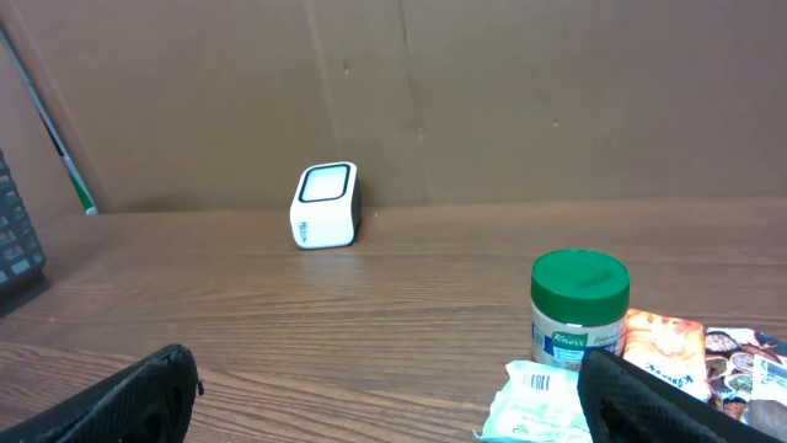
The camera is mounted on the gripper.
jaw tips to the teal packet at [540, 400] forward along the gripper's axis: 12.3 cm
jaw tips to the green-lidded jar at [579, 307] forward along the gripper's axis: 14.5 cm
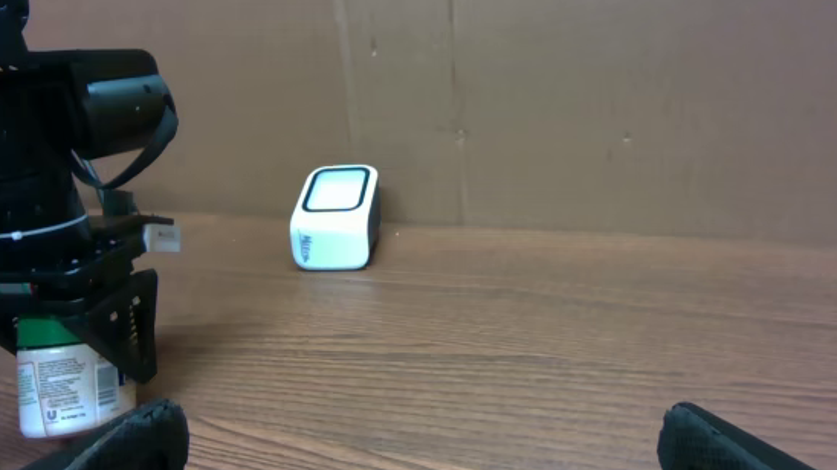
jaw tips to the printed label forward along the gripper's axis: 17.4 cm
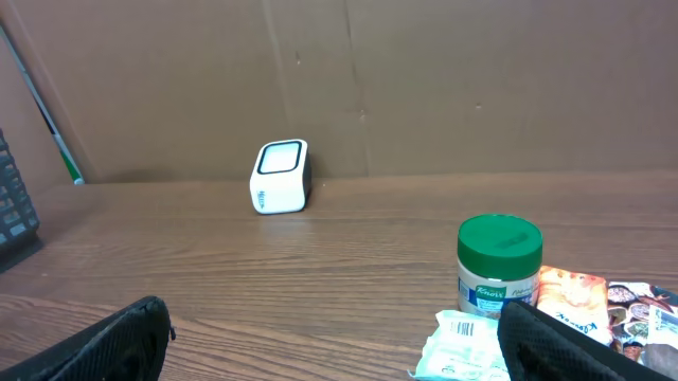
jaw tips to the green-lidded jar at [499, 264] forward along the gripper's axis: 14.5 cm
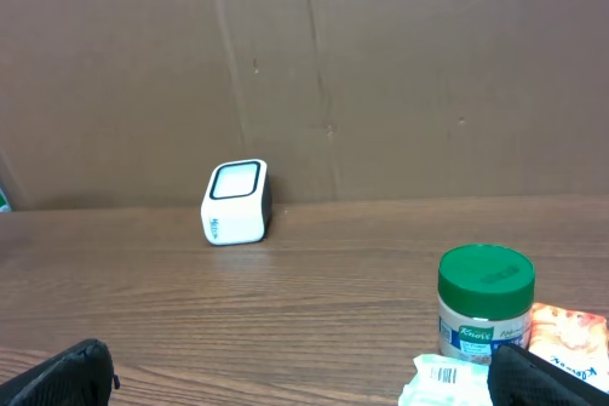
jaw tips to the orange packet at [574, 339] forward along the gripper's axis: 15.0 cm
